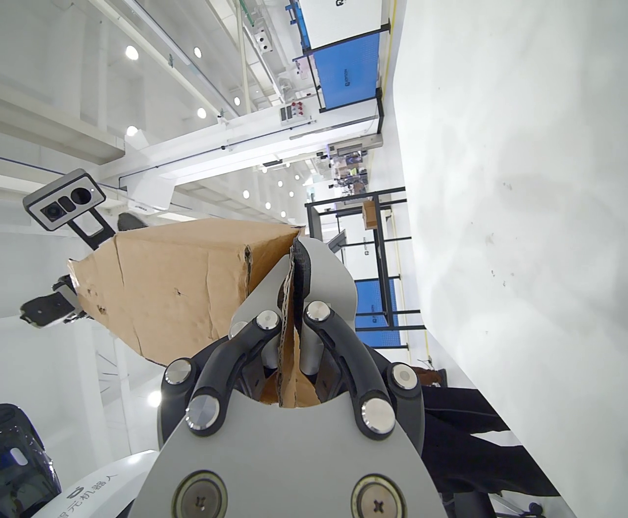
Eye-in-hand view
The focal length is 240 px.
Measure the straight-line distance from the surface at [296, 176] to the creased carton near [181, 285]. ~5.96 metres
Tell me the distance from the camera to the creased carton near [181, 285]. ~0.11 metres
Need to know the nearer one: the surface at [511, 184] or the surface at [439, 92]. the surface at [511, 184]
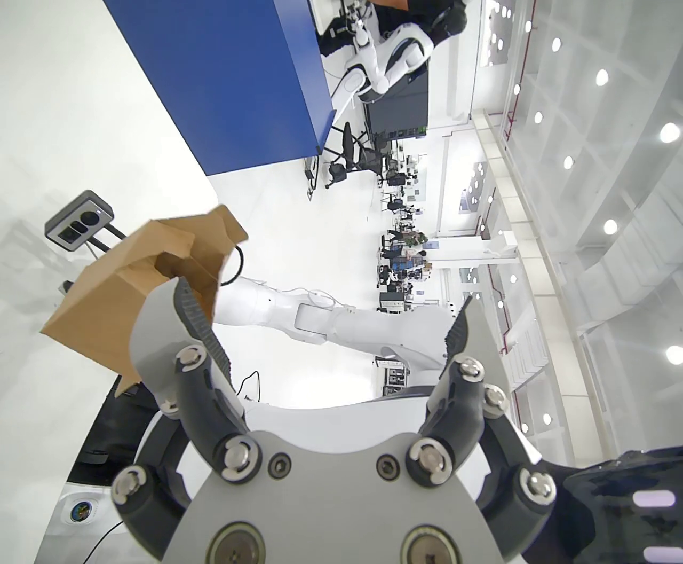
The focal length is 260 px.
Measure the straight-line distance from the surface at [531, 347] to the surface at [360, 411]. ~6.78 metres
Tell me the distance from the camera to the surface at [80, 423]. ~0.34 metres
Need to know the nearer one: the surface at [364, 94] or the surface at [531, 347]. the surface at [364, 94]
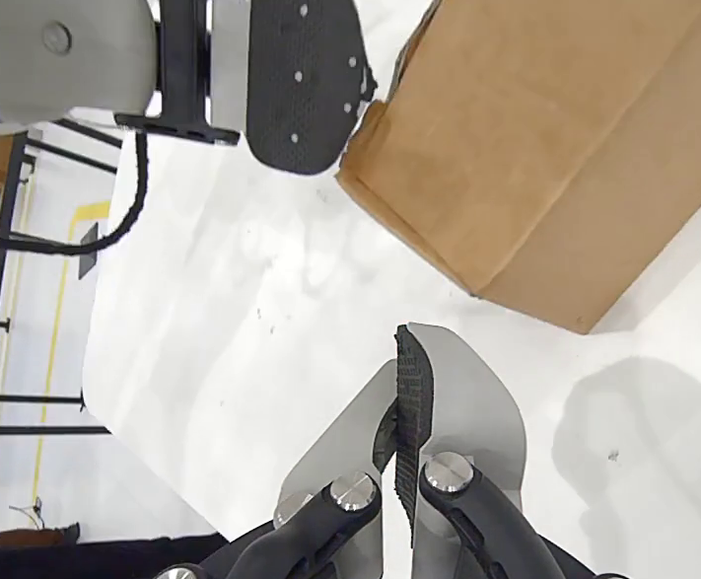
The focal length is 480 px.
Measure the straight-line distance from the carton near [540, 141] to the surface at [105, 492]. ~2.55 metres
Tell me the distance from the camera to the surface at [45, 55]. ~0.16 metres
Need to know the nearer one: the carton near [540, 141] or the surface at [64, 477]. the carton near [540, 141]
